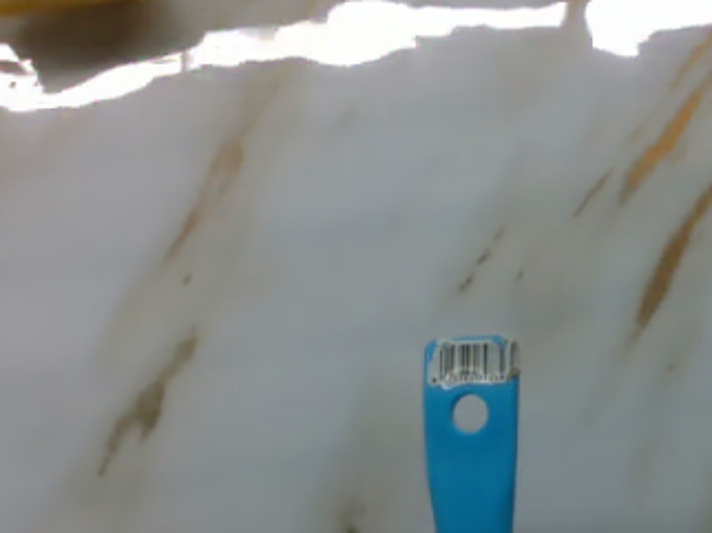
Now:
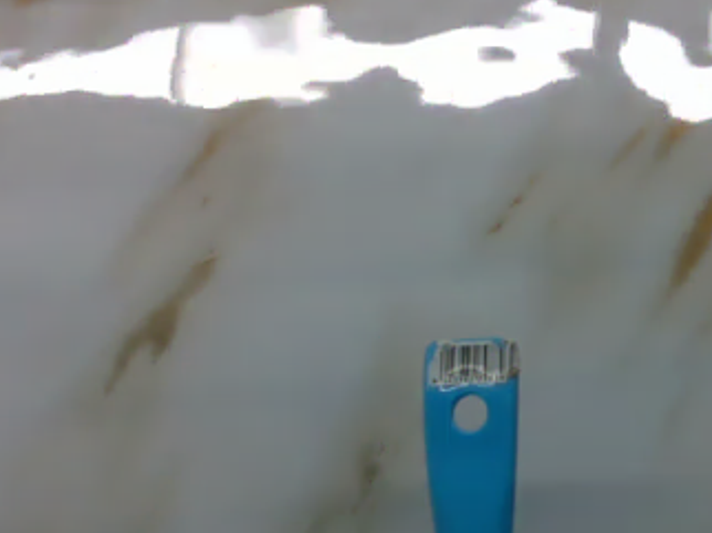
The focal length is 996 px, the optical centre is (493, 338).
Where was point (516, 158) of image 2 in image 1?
[480, 213]
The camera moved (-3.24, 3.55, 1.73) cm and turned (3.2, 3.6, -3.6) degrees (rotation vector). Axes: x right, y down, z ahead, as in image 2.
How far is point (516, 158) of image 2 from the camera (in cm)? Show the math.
Match in image 1: (480, 213)
Lens distortion: small
With the camera's turn undone = (480, 213) rotated by (-3.2, -3.6, 3.6) degrees = (424, 266)
Shift in y = 266 - 158 = 108 px
Pixels from centre = 266 - 338 = -72 px
Depth = (focal length * move down - pixels from centre * move ahead) / shift = (996 * 3.55 - (-72) * 1.73) / 108 = (3535.8 - (-124.56)) / 108 = 3660.36 / 108 = 33.9 cm
